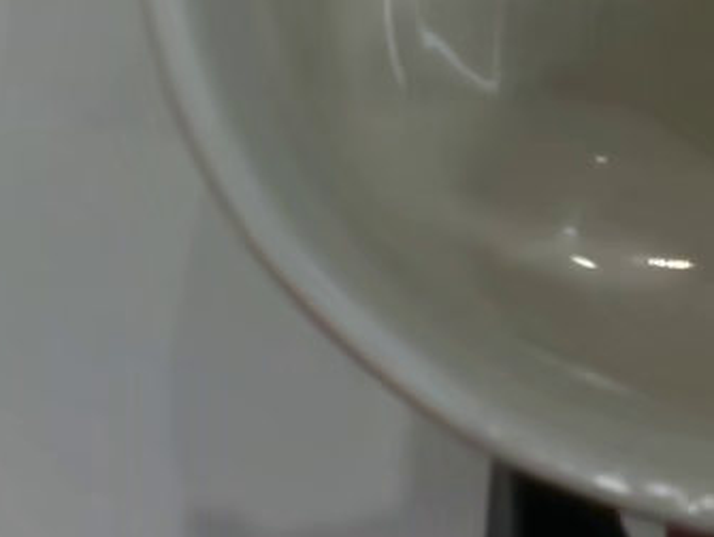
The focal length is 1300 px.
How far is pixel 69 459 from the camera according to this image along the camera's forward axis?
0.671 feet

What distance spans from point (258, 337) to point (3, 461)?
1.85 inches

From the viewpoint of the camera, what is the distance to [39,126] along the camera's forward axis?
7.87 inches

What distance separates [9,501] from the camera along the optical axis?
0.679ft

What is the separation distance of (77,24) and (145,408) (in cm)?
6.0

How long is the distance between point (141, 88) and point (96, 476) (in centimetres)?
6.1

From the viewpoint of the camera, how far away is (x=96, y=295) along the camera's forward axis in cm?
20.1

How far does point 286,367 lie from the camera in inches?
7.77

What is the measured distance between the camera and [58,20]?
0.20 metres

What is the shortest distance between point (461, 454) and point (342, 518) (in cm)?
2.1

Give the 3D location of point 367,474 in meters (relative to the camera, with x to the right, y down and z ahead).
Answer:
(0.002, 0.031, 0.197)

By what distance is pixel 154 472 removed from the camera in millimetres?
202

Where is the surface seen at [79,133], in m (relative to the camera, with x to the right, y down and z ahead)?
(-0.043, -0.021, 0.199)

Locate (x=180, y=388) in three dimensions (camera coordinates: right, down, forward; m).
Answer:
(-0.027, 0.019, 0.200)

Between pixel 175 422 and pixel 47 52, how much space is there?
2.40 inches

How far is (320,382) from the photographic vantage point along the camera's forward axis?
0.20 meters

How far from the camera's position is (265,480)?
7.86 inches
